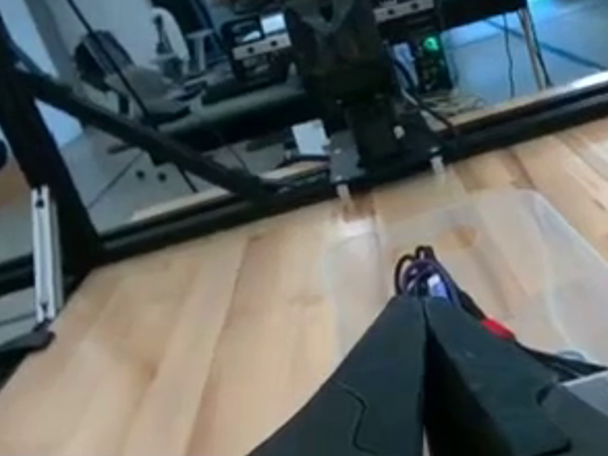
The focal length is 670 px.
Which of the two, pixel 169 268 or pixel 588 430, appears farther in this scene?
pixel 169 268

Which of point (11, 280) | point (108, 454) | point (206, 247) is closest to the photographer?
point (108, 454)

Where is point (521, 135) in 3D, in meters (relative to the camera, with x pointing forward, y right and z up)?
(0.728, 0.243, 0.103)

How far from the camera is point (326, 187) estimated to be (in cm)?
75.9

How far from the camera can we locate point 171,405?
18.82 inches

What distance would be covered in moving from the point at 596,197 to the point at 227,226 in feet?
1.342

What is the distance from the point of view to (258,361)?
0.490m

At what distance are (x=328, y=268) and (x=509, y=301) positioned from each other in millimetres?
182

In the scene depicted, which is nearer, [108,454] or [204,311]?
[108,454]

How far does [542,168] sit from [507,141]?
99 mm

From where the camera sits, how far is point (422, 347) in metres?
0.084

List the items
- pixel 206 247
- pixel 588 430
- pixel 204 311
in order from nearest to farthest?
pixel 588 430 < pixel 204 311 < pixel 206 247

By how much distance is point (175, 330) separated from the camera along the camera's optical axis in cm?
58.3

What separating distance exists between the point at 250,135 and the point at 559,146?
23.00 inches

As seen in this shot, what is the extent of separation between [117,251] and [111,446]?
37.6 centimetres

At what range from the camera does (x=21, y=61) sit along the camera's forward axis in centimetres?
72.5

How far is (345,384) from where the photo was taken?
74mm

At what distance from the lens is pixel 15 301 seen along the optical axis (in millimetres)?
844

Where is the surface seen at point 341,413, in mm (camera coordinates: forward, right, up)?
(67, 4, -18)

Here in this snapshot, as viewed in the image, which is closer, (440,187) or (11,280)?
(440,187)

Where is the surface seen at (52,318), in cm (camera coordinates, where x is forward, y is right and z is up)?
(70.2, -24.9, -9.0)

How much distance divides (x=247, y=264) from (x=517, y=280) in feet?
0.929

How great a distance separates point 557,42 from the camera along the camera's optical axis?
468.8 cm
